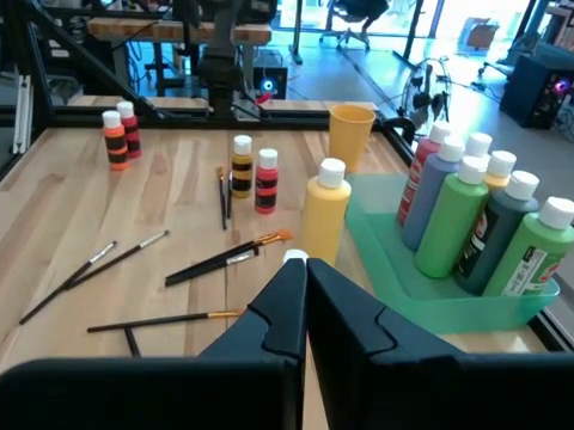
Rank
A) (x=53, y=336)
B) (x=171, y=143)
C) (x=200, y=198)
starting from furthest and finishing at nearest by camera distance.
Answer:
1. (x=171, y=143)
2. (x=200, y=198)
3. (x=53, y=336)

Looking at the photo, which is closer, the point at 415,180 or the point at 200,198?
the point at 415,180

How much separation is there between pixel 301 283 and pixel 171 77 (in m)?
3.236

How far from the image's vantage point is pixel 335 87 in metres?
3.395

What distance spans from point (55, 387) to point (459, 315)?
0.448 metres

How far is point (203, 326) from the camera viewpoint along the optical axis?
0.415 m

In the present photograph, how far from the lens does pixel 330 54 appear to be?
14.145 feet

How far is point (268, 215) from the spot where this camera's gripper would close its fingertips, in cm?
48.9

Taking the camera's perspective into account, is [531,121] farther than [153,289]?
Yes

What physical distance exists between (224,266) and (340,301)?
0.431m

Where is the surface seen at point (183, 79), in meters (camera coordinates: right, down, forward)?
(-0.797, -1.044, 2.929)

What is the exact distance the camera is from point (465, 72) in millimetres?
4004

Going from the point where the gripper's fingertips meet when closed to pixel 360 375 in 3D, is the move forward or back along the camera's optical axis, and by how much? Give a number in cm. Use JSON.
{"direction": "back", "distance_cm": 4.5}

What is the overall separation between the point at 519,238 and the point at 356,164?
0.354 metres

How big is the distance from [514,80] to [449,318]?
11.437 ft

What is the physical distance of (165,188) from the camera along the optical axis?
0.633 m

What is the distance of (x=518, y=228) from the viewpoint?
1.362 feet

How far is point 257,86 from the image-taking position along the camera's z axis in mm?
2375

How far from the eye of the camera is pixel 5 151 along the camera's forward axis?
0.736 metres

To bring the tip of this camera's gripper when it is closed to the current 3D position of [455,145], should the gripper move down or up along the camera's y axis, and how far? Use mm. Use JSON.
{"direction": "up", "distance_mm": 103}

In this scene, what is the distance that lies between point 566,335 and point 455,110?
3294mm

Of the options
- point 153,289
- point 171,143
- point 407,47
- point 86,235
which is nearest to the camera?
point 153,289

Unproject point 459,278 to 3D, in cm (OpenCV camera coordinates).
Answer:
(22.0, 8.2, 50.0)

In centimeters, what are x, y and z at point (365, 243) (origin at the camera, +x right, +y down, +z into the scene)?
(10.3, 3.7, 51.4)

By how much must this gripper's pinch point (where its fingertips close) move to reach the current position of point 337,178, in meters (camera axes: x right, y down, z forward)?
(0.046, -0.056, 0.296)

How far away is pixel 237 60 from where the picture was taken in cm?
75.4

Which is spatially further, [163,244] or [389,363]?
[163,244]
